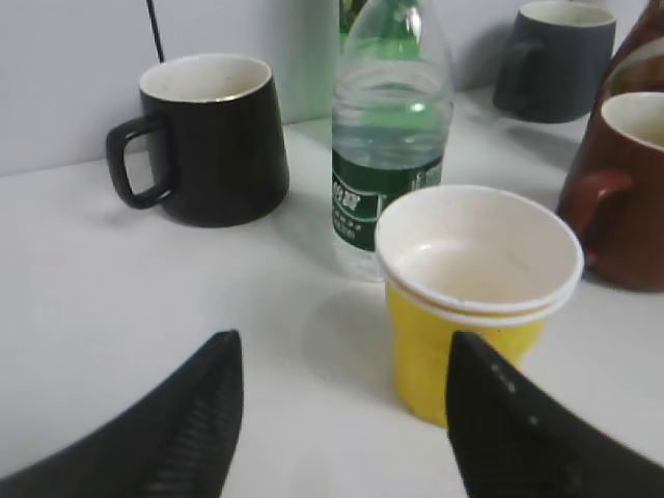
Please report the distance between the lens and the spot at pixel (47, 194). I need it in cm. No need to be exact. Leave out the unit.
37
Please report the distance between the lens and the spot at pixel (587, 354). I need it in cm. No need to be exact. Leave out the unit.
24
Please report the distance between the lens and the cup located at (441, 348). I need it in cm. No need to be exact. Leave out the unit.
19
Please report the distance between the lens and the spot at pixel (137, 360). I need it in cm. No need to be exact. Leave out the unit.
24
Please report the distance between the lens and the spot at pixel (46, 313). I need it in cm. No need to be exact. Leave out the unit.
27
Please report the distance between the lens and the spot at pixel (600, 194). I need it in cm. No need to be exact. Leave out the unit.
25
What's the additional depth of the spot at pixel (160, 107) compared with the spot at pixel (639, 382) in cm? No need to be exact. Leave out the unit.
6
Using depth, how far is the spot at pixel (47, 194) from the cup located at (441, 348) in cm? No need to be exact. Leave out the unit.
31
